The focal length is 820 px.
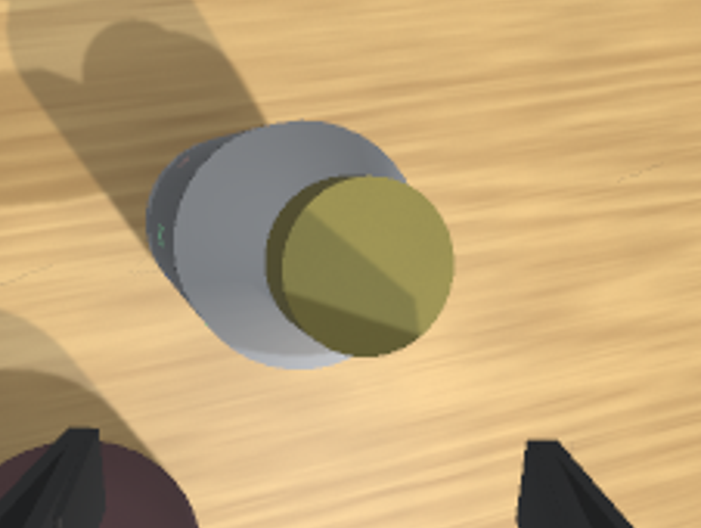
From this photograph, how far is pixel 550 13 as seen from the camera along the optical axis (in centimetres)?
28.6

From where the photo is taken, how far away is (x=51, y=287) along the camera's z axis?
0.243m

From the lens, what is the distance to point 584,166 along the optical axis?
0.974 ft

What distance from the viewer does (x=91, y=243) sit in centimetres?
24.5

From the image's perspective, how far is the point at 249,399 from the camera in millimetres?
267

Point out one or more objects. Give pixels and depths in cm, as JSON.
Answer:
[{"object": "bottle", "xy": [317, 256], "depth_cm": 13.2}]
